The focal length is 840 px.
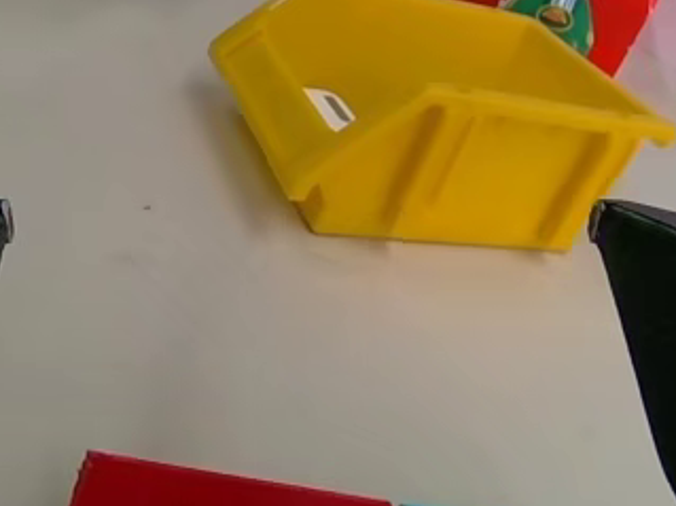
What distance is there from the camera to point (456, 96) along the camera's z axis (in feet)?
1.038

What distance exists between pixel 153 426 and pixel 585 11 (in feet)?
1.528

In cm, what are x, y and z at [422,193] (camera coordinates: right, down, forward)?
(3.5, -2.5, 34.9)

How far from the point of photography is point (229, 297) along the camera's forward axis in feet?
0.979

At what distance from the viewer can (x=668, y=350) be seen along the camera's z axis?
0.294ft

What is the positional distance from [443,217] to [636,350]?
0.879 feet

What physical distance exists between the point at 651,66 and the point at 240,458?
70.3 centimetres

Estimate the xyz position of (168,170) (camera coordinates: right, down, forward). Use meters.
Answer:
(-0.073, -0.035, 0.349)

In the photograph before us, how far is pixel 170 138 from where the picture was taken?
370 millimetres

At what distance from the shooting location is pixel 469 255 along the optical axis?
0.385m

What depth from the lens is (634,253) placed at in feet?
0.318

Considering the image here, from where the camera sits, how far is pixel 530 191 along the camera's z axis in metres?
0.373

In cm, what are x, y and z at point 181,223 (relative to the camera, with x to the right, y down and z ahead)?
(-6.2, -1.2, 32.2)

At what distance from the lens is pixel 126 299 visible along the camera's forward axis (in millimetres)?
276

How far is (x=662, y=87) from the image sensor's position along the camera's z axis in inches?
30.12
